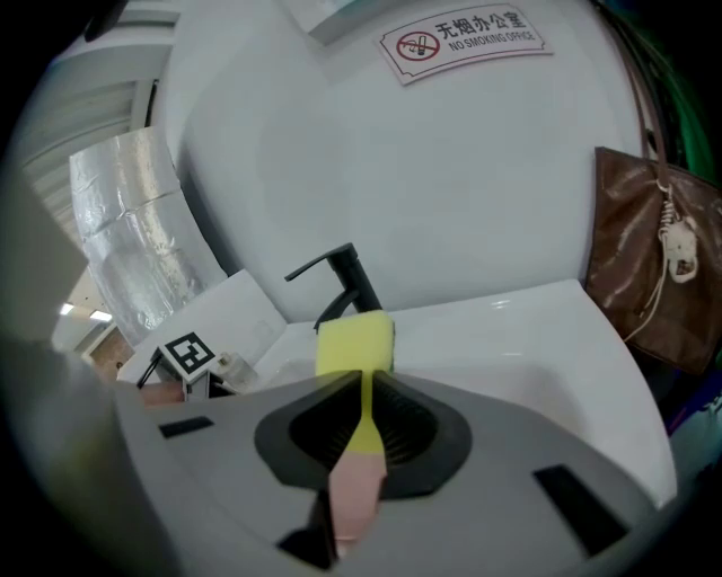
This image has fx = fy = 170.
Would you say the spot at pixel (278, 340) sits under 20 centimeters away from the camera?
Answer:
no
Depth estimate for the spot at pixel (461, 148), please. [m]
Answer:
About 0.18 meters from the camera.
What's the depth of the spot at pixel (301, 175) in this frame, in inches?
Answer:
The depth is 11 inches.
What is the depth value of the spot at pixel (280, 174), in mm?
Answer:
I'd say 304 millimeters.
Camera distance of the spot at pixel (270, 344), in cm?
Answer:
Close to 47 centimeters.
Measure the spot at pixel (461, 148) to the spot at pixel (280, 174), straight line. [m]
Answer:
Roughly 0.35 meters.
